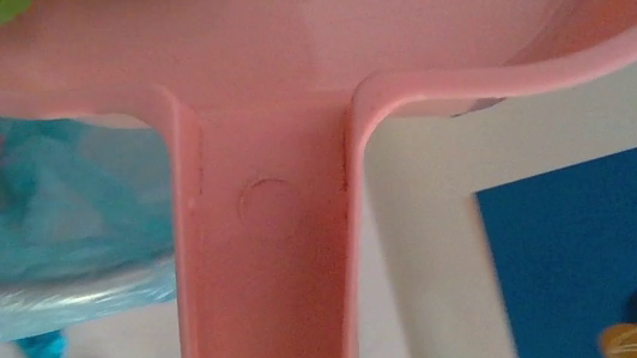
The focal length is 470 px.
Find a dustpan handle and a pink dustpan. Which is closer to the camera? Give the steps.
Dustpan handle: pixel (266, 181), depth ≈ 7.2 cm
Pink dustpan: pixel (266, 59), depth ≈ 9.9 cm
Comparison: 7.2 < 9.9
Answer: dustpan handle
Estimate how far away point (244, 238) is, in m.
0.073
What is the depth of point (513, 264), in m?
0.638
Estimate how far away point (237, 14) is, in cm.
9.9
